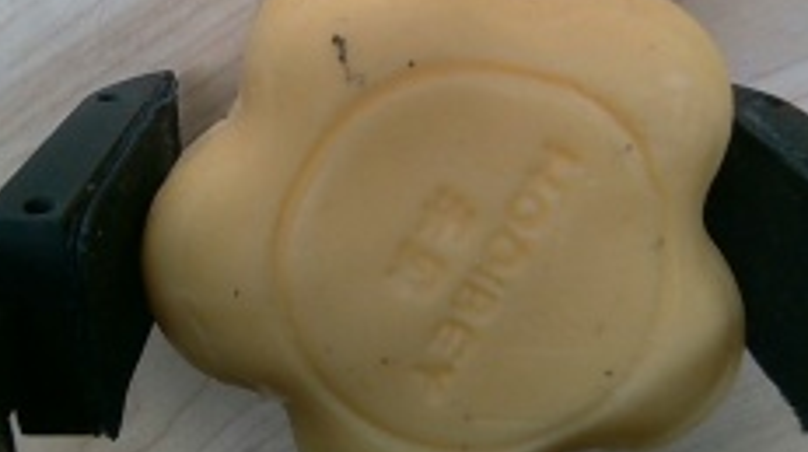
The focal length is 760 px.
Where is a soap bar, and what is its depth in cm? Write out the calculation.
Position in the image: (435, 264)
Edges: (148, 234), (704, 234)
Size in pixels = 704 - 148 = 556 px
Physical size: about 5.0 cm
Depth = focal length * physical size / size in pixels = 760 * 5.0 / 556 = 6.8 cm
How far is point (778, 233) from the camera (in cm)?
7.4
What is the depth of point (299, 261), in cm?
6.5
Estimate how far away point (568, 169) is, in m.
0.065
